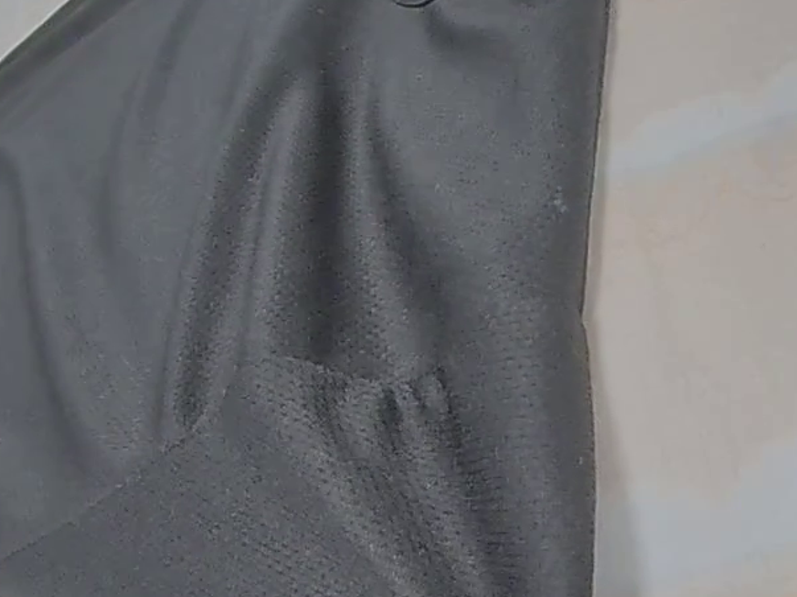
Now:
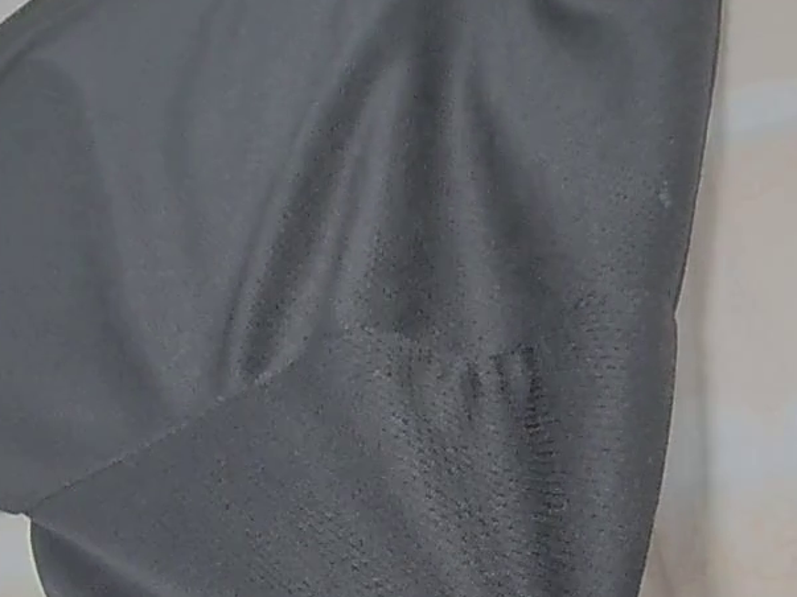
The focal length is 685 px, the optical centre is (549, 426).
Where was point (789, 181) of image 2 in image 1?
[723, 210]
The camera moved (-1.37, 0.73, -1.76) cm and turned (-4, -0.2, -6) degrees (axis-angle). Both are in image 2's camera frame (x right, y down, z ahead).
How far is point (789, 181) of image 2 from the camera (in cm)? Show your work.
Match in image 1: (723, 210)
Lens distortion: too large to triangulate
Depth by eye ≈ 13.4 cm
